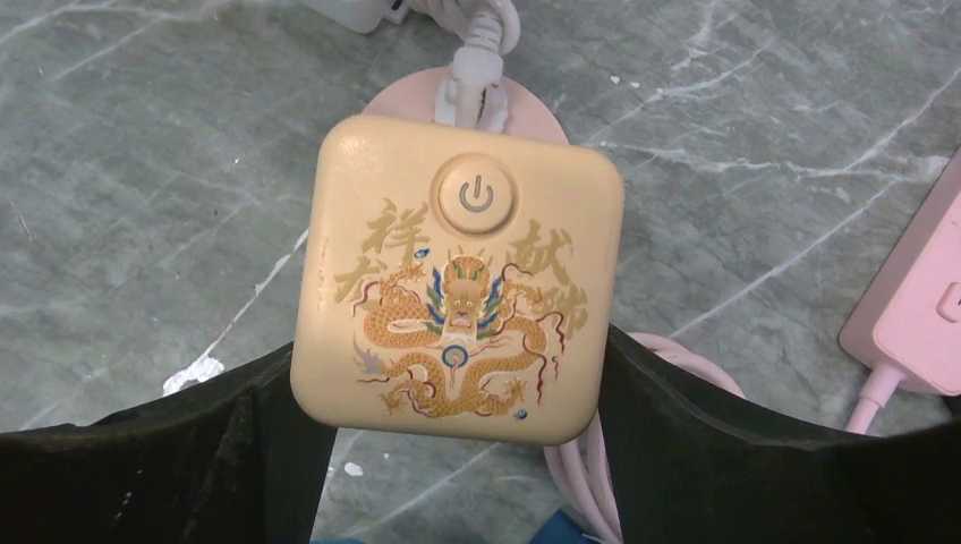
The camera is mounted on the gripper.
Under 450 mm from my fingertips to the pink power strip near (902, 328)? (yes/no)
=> Yes
